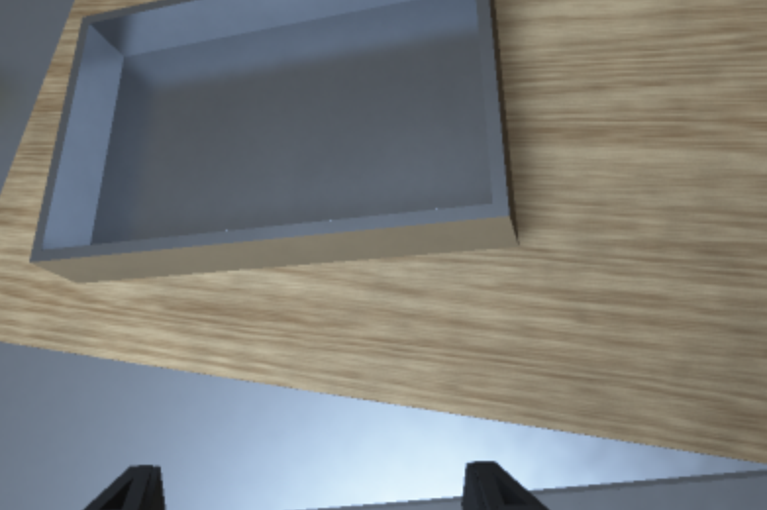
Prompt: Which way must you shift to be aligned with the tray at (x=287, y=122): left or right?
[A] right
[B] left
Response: B

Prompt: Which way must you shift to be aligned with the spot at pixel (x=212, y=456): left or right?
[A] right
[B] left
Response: B

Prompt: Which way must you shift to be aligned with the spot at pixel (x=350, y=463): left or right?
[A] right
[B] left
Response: A

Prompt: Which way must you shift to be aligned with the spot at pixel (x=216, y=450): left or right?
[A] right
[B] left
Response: B

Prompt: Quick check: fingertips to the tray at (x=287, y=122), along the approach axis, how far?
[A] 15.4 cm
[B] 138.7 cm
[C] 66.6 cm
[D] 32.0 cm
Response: D

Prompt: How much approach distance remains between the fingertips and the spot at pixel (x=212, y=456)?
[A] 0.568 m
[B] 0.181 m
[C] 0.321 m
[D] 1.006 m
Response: B

